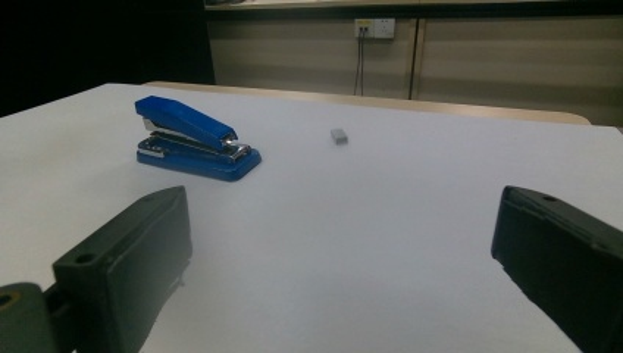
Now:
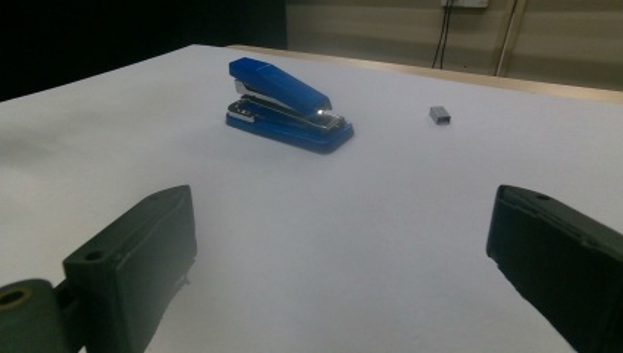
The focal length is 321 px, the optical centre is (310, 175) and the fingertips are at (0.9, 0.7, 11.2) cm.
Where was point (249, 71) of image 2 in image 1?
[156, 109]
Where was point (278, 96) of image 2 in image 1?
[185, 130]
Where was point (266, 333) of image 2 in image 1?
out of view
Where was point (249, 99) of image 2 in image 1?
[158, 135]
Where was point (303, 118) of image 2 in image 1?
[210, 149]
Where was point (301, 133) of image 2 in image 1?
[210, 163]
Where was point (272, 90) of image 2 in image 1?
[179, 125]
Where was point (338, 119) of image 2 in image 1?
[245, 148]
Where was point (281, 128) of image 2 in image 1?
[190, 161]
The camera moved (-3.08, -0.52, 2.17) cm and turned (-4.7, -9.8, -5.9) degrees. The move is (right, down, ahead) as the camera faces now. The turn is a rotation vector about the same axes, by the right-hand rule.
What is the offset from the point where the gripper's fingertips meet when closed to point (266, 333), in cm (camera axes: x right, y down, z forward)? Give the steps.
Match in image 1: out of view, so can't triangulate
Depth by eye ~ 14.9 cm
Right of the camera = (x - centre x) * depth / focal length = (266 - 310) * 14.9 / 321 = -2.0 cm
Down from the camera = (y - centre y) * depth / focal length = (333 - 175) * 14.9 / 321 = 7.3 cm
Offset = (right, down, depth) - fingertips = (-2.0, 7.3, 14.9) - (0.9, 0.7, 11.2) = (-2.9, 6.6, 3.7) cm
Between the fingers? no
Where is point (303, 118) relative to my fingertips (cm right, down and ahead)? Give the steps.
Match in image 1: (210, 149)
Lens distortion: small
Without the rotation = (210, 149) rotated by (4.7, 9.8, 5.9) degrees = (271, 117)
Disparity in x = 271 - 303 = -32 px
Pixels from centre = 271 - 310 = -39 px
Depth = (focal length * move right - pixels from centre * move ahead) / disparity = (321 * (-3.08) - (-39) * 2.17) / (-32) = (-988.68 - (-84.63)) / (-32) = -904.05 / (-32) = 28.3 cm
Right of the camera = (x - centre x) * depth / focal length = (303 - 310) * 28.3 / 321 = -0.6 cm
Down from the camera = (y - centre y) * depth / focal length = (118 - 175) * 28.3 / 321 = -5.0 cm
Offset = (right, down, depth) - fingertips = (-0.6, -5.0, 28.3) - (0.9, 0.7, 11.2) = (-1.5, -5.7, 17.1) cm
Between the fingers? no
